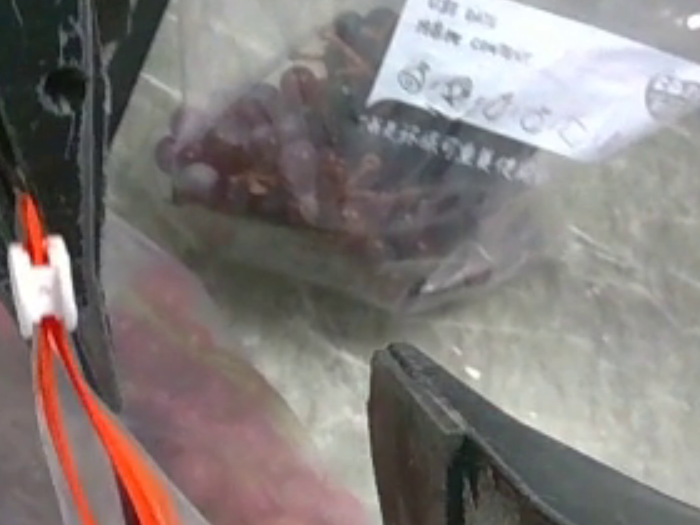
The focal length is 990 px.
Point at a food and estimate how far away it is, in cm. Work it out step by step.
Pixel: (388, 183)
Edge pixels: (262, 83), (440, 261)
Apparent span = sqrt((440 - 262)^2 + (261 - 83)^2) = 252 px
Real span ≈ 11.2 cm
Depth = focal length * real span / apparent span = 990 * 11.2 / 252 = 44.0 cm
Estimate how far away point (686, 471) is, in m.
0.451
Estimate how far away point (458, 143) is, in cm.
40.6
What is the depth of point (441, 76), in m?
0.400
